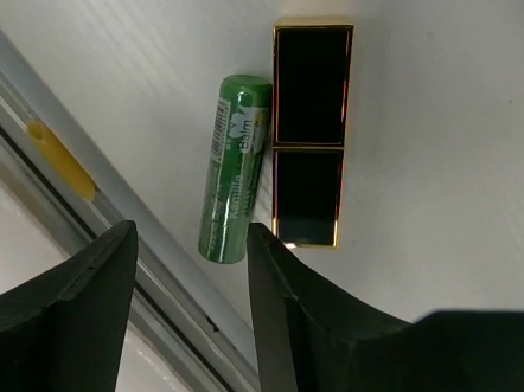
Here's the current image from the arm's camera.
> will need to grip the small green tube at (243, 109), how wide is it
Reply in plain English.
The true width of the small green tube at (243, 109) is 18 mm.
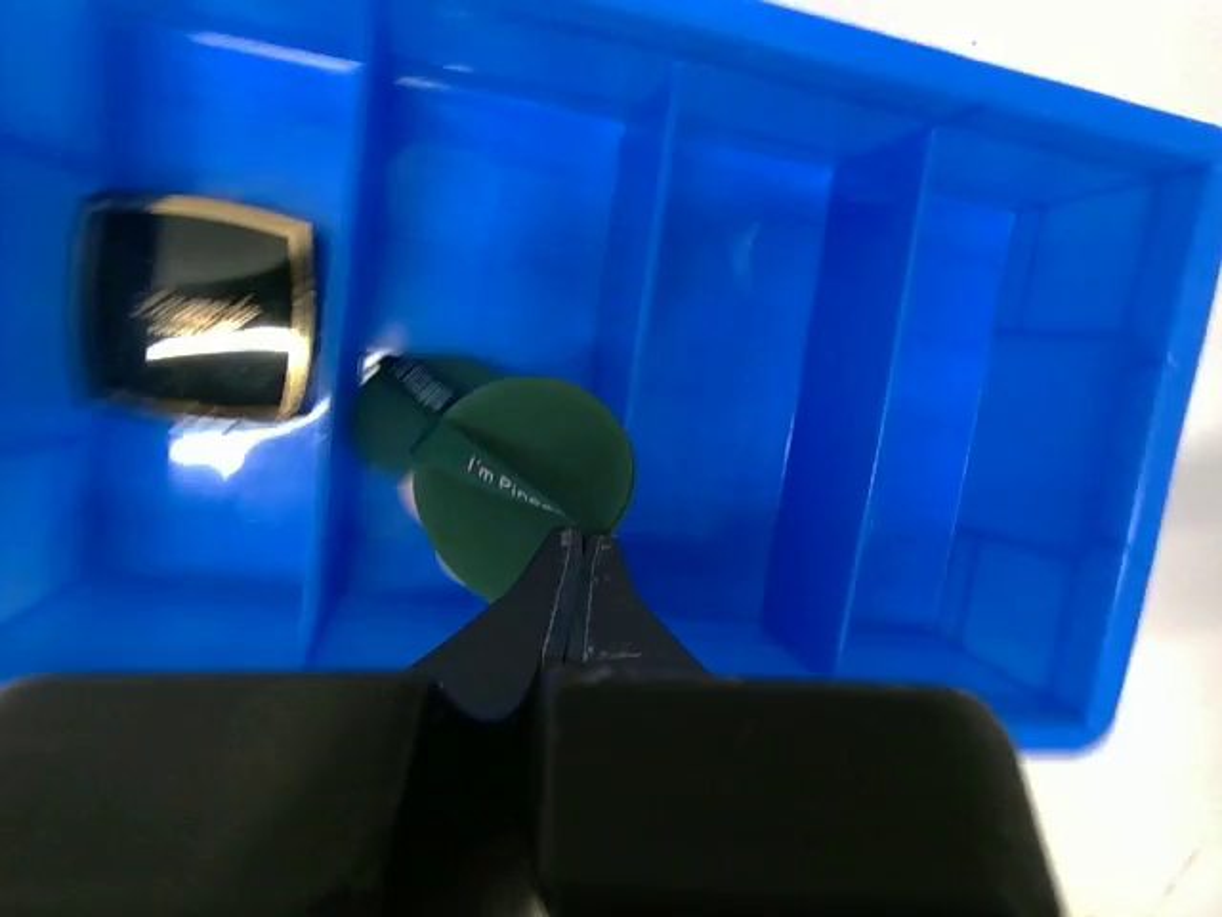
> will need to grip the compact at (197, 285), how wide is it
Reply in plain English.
The true width of the compact at (197, 285) is 65 mm.
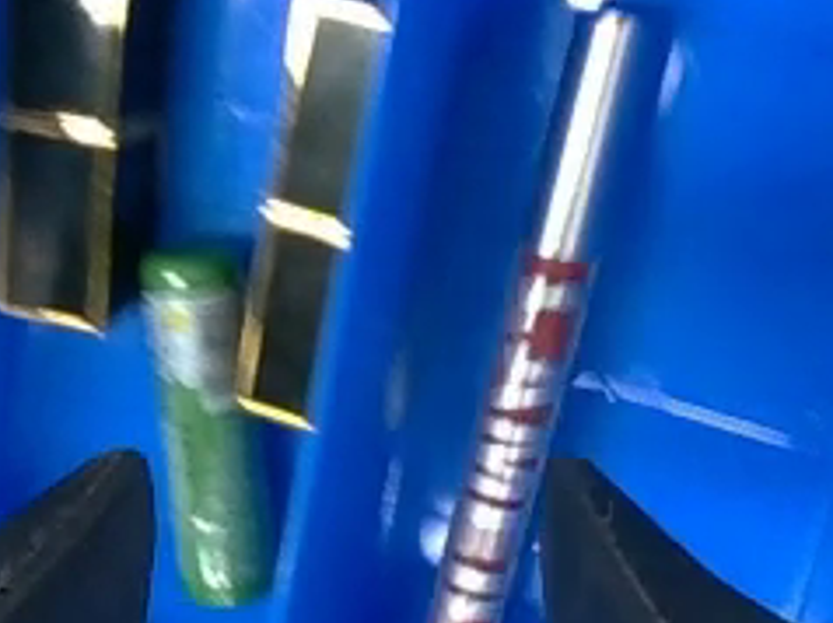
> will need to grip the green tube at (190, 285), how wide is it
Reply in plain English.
The true width of the green tube at (190, 285) is 17 mm.
